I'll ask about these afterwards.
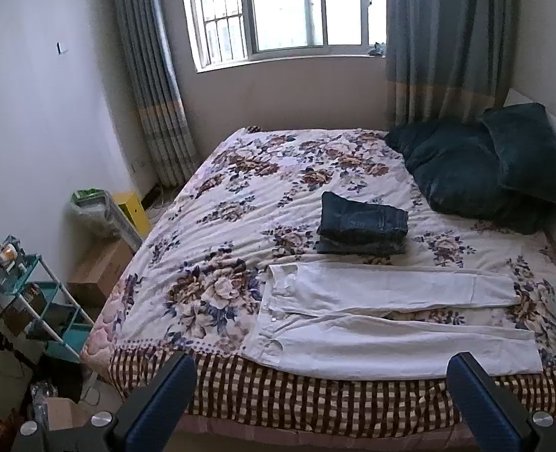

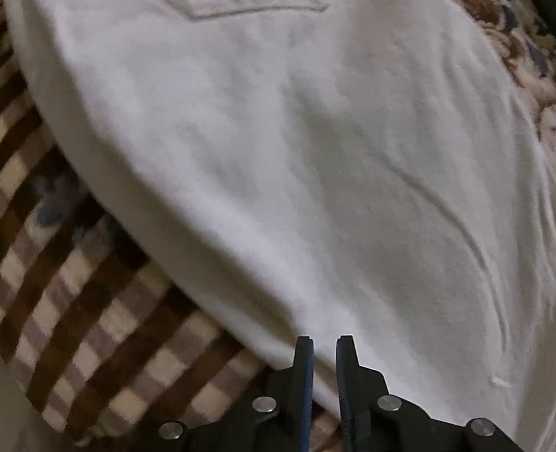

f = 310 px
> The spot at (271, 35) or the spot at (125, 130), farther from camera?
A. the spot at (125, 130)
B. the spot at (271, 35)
B. the spot at (271, 35)
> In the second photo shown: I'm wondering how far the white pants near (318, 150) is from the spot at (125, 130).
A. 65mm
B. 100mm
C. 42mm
B. 100mm
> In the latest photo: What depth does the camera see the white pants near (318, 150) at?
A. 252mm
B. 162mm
B. 162mm
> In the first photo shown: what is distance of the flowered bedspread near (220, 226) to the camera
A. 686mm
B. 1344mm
B. 1344mm
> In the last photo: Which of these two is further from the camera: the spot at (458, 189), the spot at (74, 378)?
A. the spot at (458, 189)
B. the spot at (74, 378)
A. the spot at (458, 189)
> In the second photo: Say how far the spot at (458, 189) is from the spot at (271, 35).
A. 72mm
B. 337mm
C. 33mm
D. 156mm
D. 156mm
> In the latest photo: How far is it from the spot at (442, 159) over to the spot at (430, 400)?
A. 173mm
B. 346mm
A. 173mm
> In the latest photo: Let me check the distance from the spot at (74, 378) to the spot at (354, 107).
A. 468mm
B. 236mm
B. 236mm
